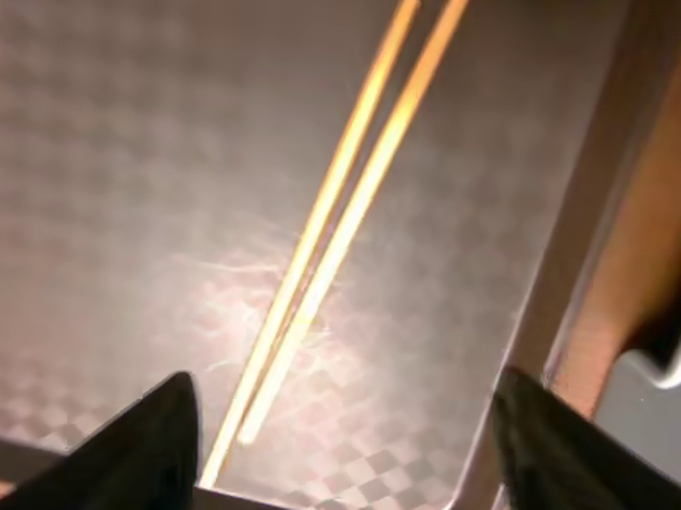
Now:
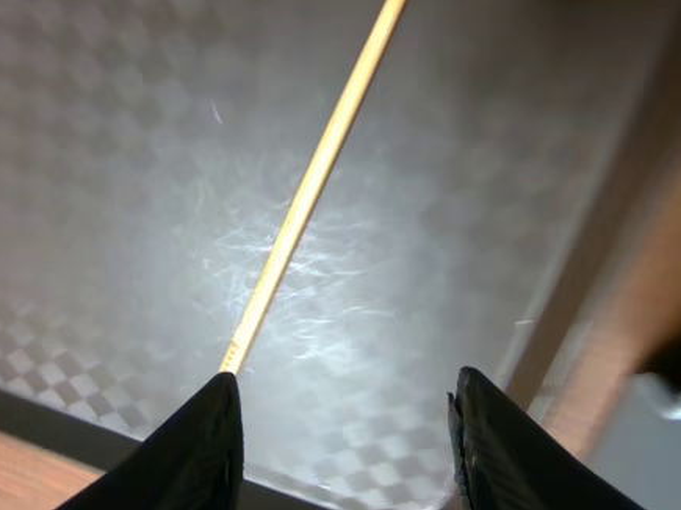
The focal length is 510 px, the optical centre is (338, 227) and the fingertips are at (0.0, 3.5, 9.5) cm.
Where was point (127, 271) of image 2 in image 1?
[127, 304]
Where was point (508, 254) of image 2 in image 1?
[494, 251]
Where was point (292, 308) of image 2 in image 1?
[293, 323]
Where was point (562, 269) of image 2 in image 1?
[544, 262]
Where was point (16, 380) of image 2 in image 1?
[16, 427]
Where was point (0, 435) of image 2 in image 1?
[0, 486]
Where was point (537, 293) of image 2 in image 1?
[528, 286]
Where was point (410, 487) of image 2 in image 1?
[422, 490]
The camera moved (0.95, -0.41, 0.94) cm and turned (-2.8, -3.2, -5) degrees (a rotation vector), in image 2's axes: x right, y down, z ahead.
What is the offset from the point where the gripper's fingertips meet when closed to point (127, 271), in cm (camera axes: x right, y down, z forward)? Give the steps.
Match in image 1: (127, 304)
Lens distortion: small
With the camera's turn undone = (127, 304) rotated by (2.8, 3.2, 5) degrees = (156, 260)
Disparity in x = 156 − 127 = 29 px
Pixels from centre = 156 − 338 = -182 px
Depth = (focal length × move right − pixels from centre × move ahead) / disparity = (510 × 0.95 − (-182) × 0.94) / 29 = (484.5 − (-171.08)) / 29 = 655.58 / 29 = 22.6 cm
Right of the camera = (x − centre x) × depth / focal length = (127 − 338) × 22.6 / 510 = -9.4 cm
Down from the camera = (y − centre y) × depth / focal length = (271 − 227) × 22.6 / 510 = 1.9 cm
Offset = (right, down, depth) − fingertips = (-9.4, 1.9, 22.6) − (0.0, 3.5, 9.5) = (-9.4, -1.6, 13.1) cm
Is that point where the fingertips would close? no
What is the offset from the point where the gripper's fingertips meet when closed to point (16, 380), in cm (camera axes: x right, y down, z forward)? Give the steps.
Match in image 1: (16, 427)
Lens distortion: small
With the camera's turn undone = (16, 427) rotated by (2.8, 3.2, 5) degrees = (45, 367)
Disparity in x = 45 − 16 = 29 px
Pixels from centre = 45 − 338 = -293 px
Depth = (focal length × move right − pixels from centre × move ahead) / disparity = (510 × 0.95 − (-293) × 0.94) / 29 = (484.5 − (-275.42)) / 29 = 759.92 / 29 = 26.2 cm
Right of the camera ≈ -16.7 cm
Down from the camera ≈ 8.0 cm
Offset = (right, down, depth) − fingertips = (-16.7, 8.0, 26.2) − (0.0, 3.5, 9.5) = (-16.7, 4.5, 16.7) cm
Is that point where the fingertips would close? no
